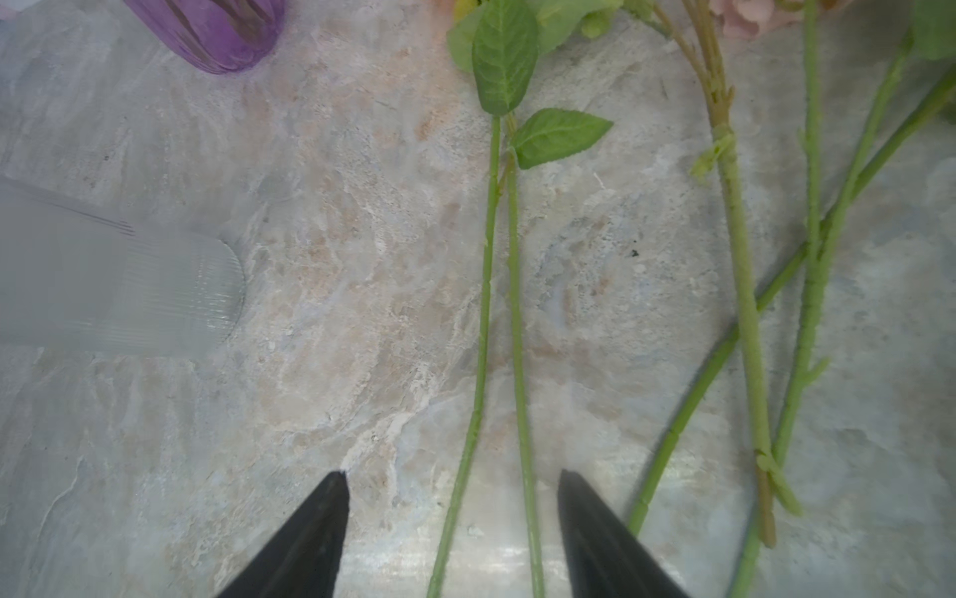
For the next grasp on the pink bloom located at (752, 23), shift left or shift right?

The answer is right.

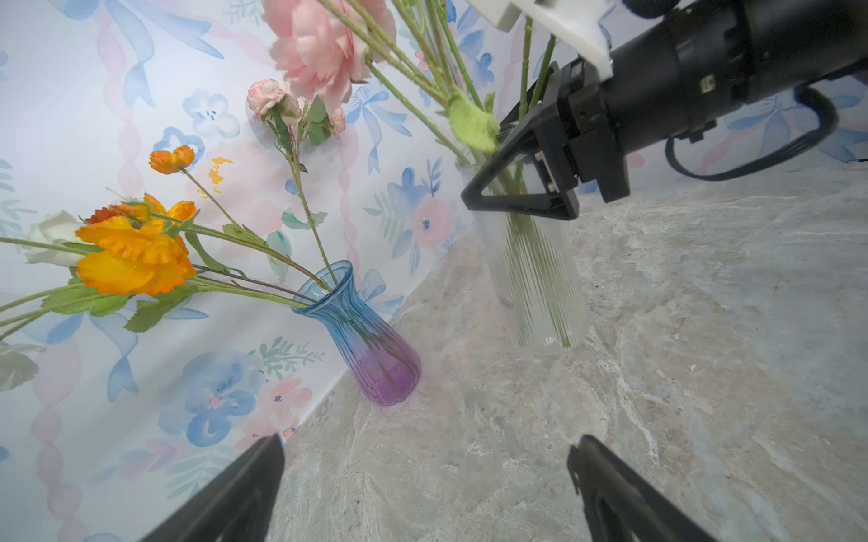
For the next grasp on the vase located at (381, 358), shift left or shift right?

The answer is left.

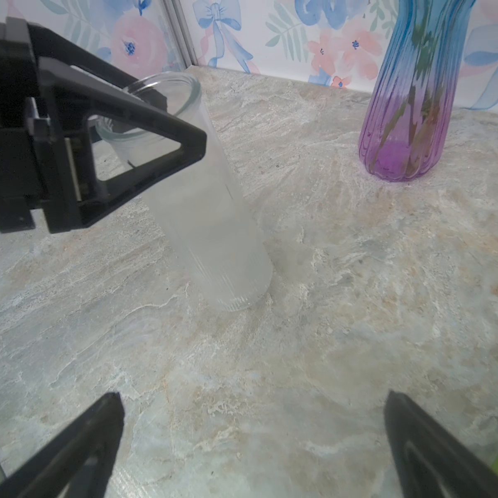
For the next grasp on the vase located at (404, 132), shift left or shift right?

The answer is right.

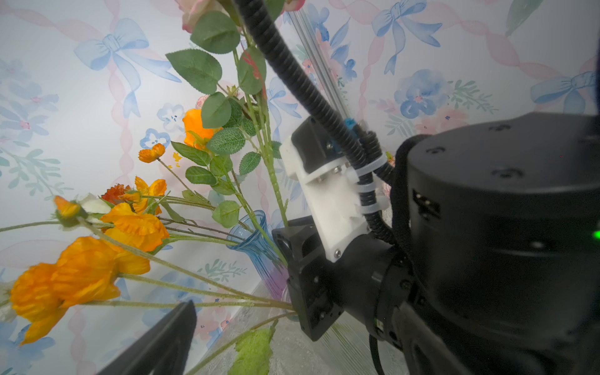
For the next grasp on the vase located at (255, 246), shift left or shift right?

The answer is left.

